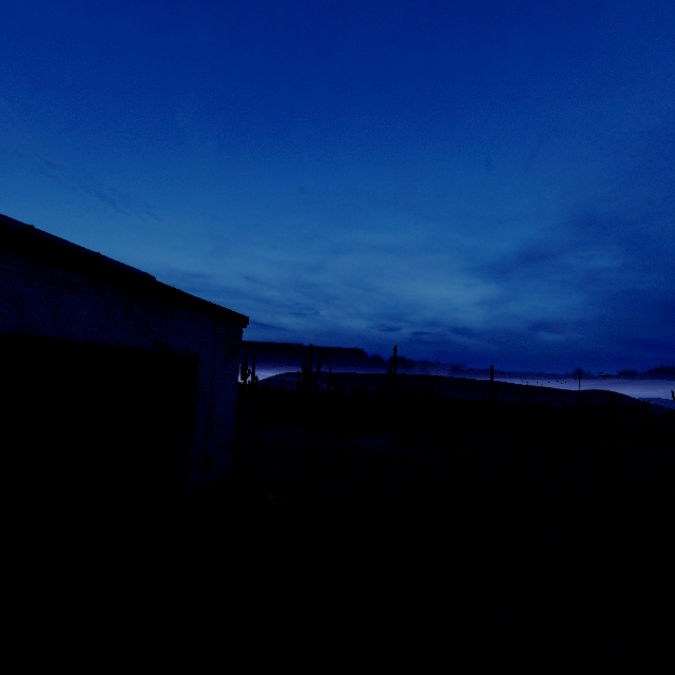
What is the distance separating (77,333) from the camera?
4020mm

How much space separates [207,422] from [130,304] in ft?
8.98

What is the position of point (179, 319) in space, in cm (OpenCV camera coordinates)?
(-265, -31, 566)

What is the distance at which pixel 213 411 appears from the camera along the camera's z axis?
6.64 metres

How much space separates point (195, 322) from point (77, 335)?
6.96 feet

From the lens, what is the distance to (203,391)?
6.32 metres

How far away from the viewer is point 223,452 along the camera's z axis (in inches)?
275

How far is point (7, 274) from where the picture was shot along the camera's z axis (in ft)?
11.0

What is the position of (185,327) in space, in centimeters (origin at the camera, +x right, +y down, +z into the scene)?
(-263, -17, 582)

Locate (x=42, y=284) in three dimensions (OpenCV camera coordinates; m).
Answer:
(-3.19, -0.58, 3.65)

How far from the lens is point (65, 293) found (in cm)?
388

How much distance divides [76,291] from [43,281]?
37cm

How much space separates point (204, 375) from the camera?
6.34 meters

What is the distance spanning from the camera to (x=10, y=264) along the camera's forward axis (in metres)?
3.36

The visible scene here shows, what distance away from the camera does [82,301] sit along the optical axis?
13.4ft
